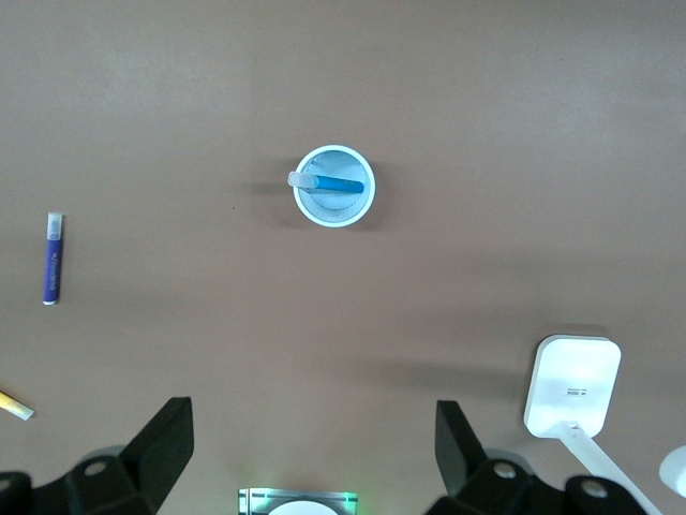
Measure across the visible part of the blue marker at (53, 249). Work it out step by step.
Physical span ~ 13.1 cm
Edges: (50, 304), (56, 213)
Span in the image = sqrt((56 - 50)**2 + (304 - 213)**2) = 91 px
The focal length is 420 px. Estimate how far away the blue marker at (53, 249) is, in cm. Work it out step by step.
Distance from the camera = focal length * physical span / span in the image = 420 * 13.1 / 91 = 60.5 cm
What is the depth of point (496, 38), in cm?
50.8
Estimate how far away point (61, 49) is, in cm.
50.8
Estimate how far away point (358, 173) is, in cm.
53.0
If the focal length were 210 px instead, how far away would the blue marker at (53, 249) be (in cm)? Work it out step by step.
Distance from the camera = focal length * physical span / span in the image = 210 * 13.1 / 91 = 30.2 cm
